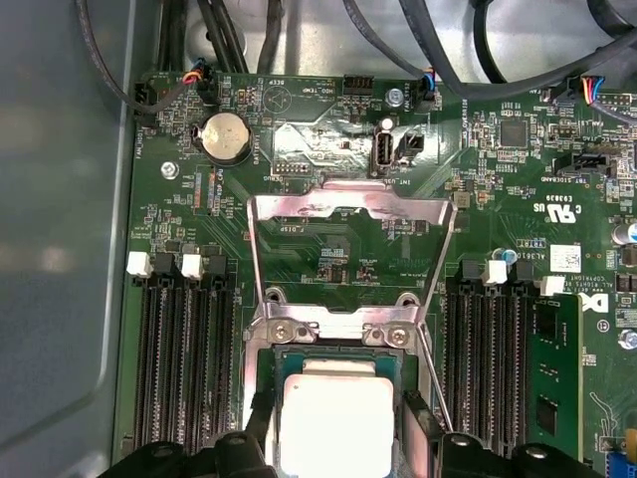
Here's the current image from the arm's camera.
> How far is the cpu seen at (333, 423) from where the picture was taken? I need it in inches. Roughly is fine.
6 inches
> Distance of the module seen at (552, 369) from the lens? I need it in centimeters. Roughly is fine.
14 centimeters
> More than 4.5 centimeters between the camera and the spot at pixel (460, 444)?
yes
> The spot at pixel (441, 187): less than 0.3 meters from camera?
yes
